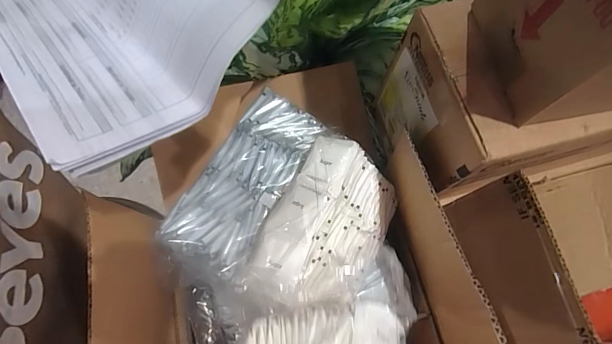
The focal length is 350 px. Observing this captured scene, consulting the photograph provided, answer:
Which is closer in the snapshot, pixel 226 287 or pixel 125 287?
pixel 125 287

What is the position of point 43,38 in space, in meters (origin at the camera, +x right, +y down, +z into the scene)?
(-0.166, -0.084, 0.222)

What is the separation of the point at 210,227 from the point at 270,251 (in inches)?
3.04

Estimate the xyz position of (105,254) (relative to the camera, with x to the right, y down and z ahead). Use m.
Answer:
(-0.162, 0.067, 0.284)

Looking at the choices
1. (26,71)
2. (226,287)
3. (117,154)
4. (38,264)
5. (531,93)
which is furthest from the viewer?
(226,287)

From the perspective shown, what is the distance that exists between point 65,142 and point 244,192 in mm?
218

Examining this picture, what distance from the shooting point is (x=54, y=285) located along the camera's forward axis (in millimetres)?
285

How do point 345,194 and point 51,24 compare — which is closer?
point 51,24

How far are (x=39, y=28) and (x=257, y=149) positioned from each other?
0.209 m

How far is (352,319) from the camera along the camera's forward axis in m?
0.273

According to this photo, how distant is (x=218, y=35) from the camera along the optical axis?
190mm

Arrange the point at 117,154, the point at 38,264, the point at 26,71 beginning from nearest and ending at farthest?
the point at 117,154, the point at 26,71, the point at 38,264

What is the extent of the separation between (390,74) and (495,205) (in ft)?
0.526

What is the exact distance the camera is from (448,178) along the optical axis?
0.297 m

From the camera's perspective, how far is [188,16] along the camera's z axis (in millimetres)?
201

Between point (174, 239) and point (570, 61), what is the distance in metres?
0.348

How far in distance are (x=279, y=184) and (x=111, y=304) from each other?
187mm

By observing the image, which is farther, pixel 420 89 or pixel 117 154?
pixel 420 89

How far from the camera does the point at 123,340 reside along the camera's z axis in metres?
0.284

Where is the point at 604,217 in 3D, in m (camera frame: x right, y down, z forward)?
(0.302, 0.046, 0.358)

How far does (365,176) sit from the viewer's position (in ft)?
1.208

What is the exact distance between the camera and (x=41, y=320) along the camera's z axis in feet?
0.873

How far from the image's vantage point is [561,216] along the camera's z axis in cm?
37.5
